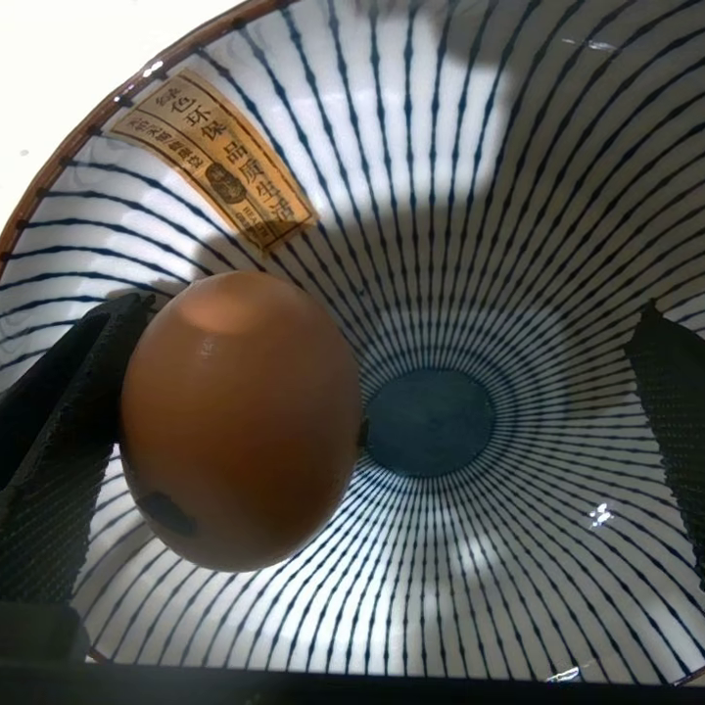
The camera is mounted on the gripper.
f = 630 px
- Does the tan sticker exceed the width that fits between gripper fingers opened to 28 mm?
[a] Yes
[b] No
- [b]
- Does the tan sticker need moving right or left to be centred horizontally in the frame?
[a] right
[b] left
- [a]
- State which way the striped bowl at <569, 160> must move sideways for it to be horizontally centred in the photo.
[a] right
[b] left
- [b]
